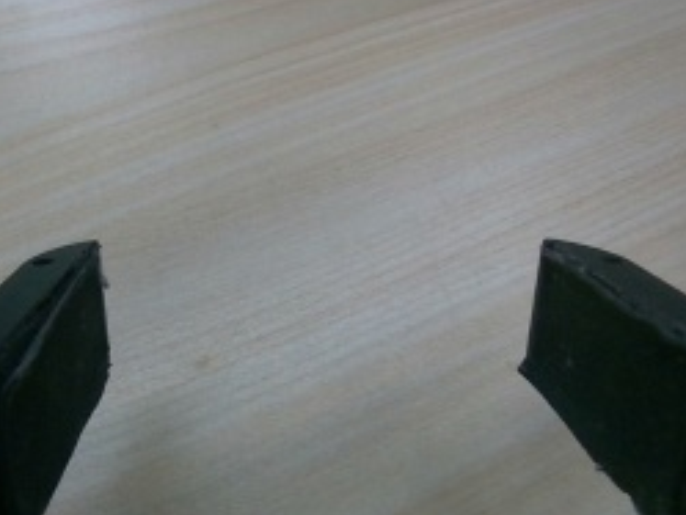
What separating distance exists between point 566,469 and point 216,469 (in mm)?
67

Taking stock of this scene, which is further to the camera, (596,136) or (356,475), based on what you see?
(596,136)

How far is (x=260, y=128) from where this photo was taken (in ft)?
0.500

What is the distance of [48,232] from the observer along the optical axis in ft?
0.419

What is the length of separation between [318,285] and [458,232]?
3.7 centimetres

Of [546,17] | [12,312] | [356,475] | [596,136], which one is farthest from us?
[546,17]

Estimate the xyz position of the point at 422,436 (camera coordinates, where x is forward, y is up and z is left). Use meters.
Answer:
(0.121, -0.035, -0.015)

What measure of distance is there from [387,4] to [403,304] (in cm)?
10.2

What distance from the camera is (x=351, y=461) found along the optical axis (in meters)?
0.116

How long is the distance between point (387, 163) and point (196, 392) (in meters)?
0.074

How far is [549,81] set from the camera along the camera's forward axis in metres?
0.179

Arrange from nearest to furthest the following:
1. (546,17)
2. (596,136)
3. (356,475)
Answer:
1. (356,475)
2. (596,136)
3. (546,17)

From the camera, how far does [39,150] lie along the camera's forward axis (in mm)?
138

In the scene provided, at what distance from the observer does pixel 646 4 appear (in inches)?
8.08

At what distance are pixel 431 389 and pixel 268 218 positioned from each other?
0.052 m

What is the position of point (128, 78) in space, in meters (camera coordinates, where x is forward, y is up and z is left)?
(0.154, 0.048, 0.058)

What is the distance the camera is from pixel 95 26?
0.161m

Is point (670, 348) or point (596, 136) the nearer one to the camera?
point (670, 348)

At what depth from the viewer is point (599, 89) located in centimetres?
18.0

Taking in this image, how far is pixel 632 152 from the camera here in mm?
169

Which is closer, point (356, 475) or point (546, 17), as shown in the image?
point (356, 475)

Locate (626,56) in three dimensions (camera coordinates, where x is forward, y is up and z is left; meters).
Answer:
(0.190, 0.061, -0.086)

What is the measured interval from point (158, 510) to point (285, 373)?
1.36 inches
